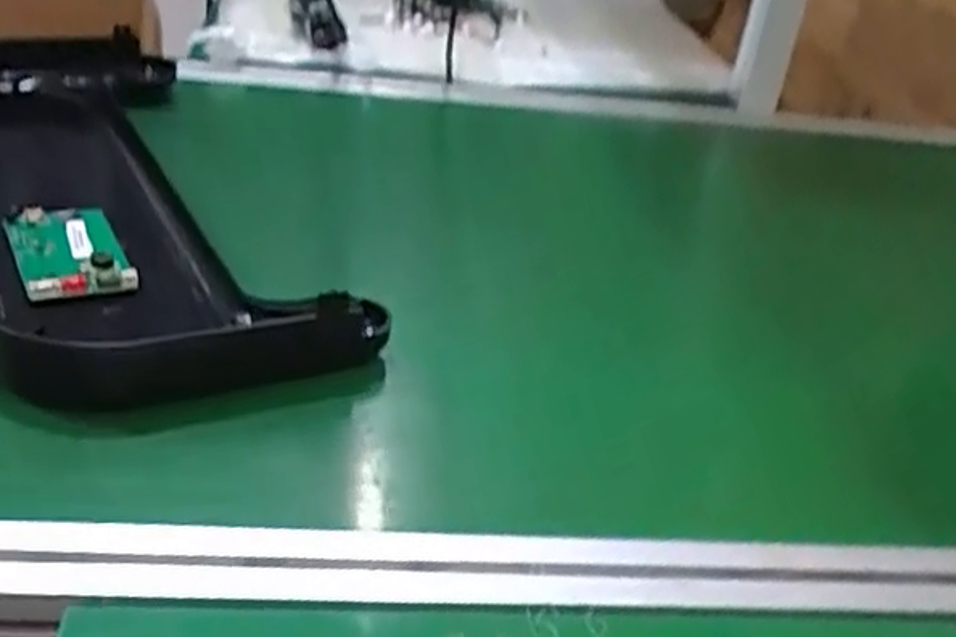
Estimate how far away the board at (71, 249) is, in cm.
64.3
